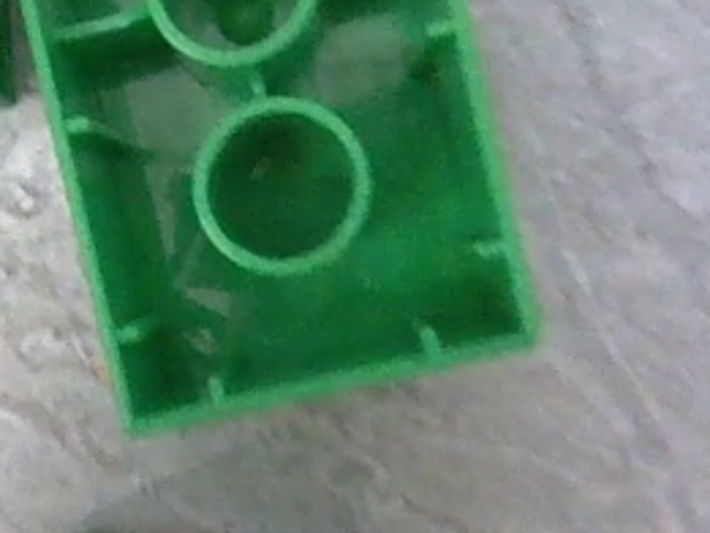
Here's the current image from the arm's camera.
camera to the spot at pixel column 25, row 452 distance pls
About 4.0 inches
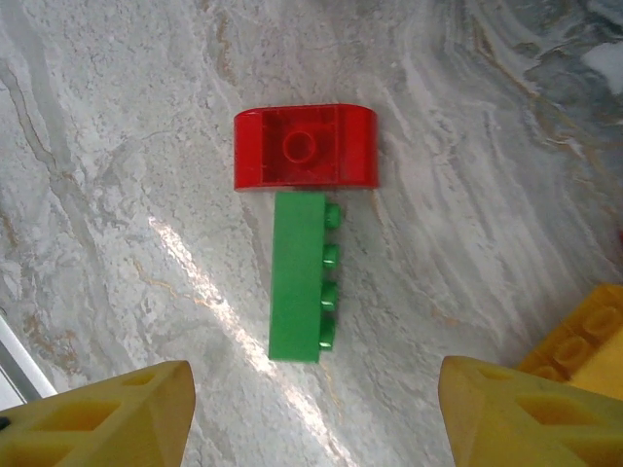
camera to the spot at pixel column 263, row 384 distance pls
About 6.9 inches
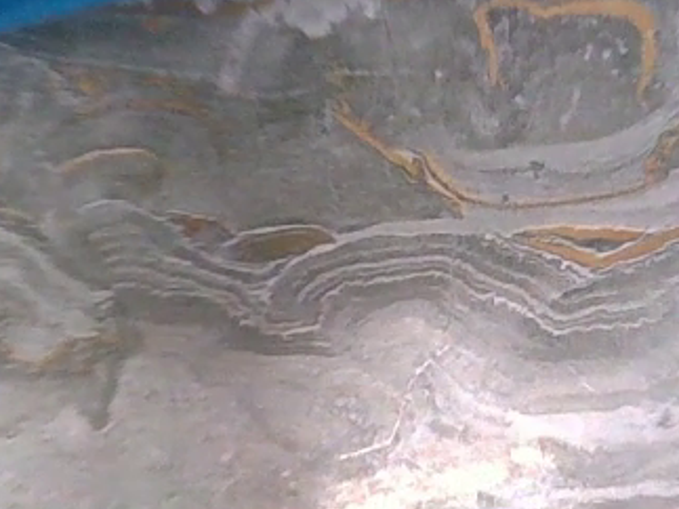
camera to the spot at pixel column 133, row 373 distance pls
About 5.2 inches
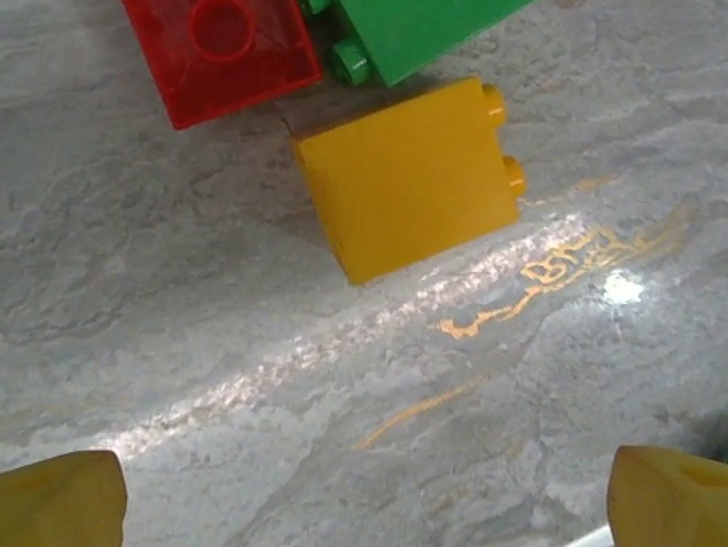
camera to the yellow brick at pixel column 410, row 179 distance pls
About 5.0 inches
